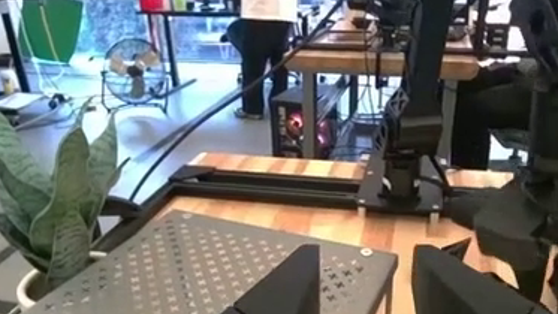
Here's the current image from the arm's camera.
Where along the depth axis is the spot at (132, 280), counting from the camera?
Answer: About 364 mm.
Compute the depth of the grey stand @ (187, 284) in camera coordinates.
Answer: About 354 mm.
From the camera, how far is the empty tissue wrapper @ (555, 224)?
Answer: Not in this picture.
